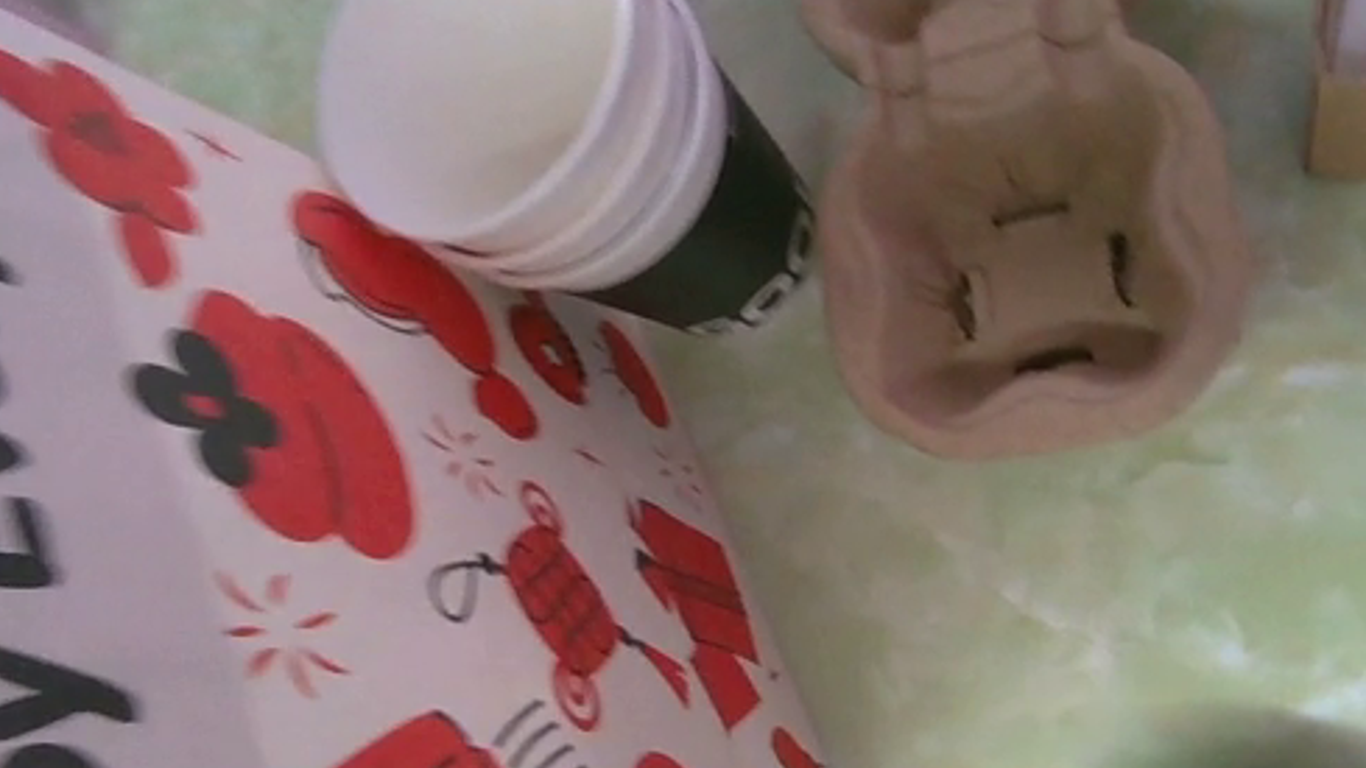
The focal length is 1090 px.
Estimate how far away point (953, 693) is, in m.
0.33
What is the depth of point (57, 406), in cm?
15.4
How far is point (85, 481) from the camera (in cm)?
15.1
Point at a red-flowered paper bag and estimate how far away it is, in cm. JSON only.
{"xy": [328, 587], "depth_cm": 18.1}
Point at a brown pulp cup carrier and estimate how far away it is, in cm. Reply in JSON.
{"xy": [1034, 252], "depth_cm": 31.7}
